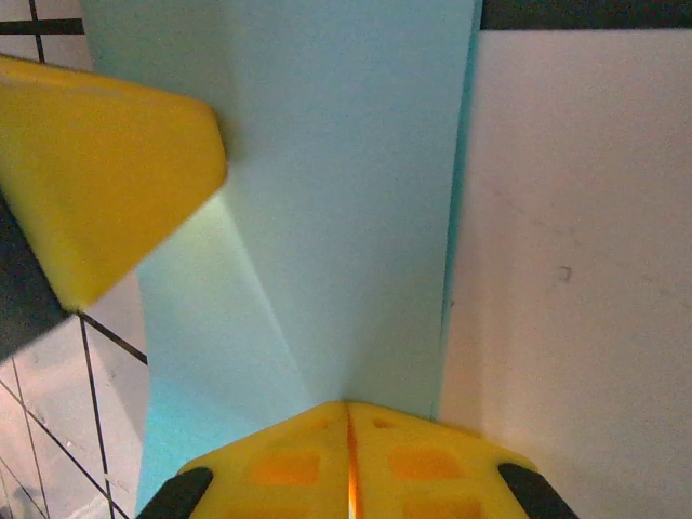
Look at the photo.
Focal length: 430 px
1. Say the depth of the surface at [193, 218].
9.9 centimetres from the camera.
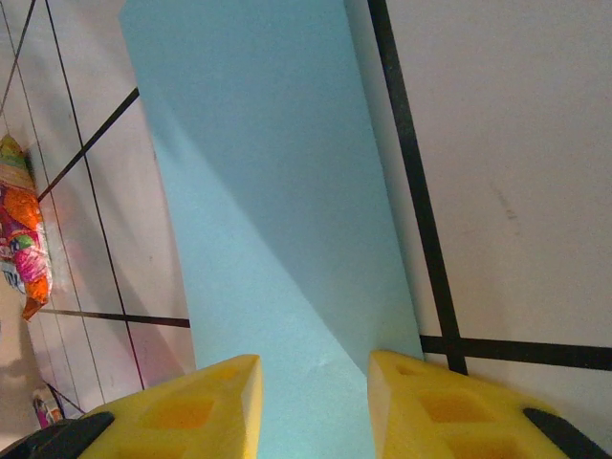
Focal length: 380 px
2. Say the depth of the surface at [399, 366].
8.0 centimetres from the camera.
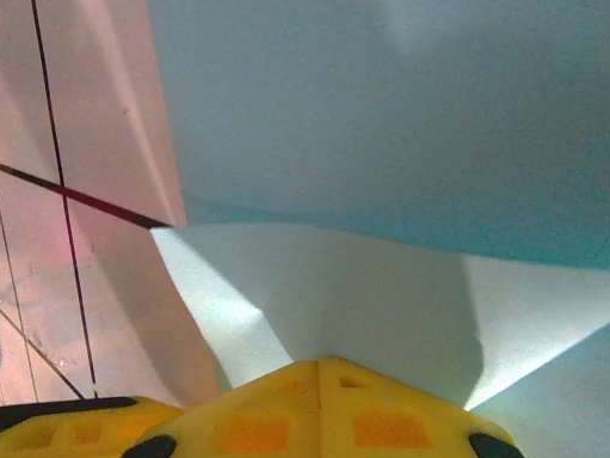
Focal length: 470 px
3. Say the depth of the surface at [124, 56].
12.3 centimetres from the camera.
